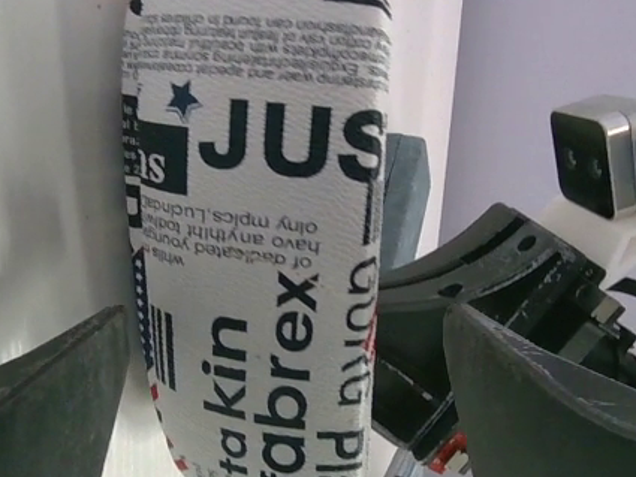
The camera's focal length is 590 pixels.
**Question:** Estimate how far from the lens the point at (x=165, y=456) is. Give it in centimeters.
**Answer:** 21.1

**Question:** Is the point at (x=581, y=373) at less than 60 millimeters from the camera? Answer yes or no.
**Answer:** No

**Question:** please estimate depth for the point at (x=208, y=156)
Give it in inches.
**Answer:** 5.7

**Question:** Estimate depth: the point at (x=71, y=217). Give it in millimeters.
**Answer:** 151

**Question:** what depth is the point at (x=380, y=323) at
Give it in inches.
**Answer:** 9.4

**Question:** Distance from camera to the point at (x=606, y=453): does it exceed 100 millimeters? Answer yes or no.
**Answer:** No

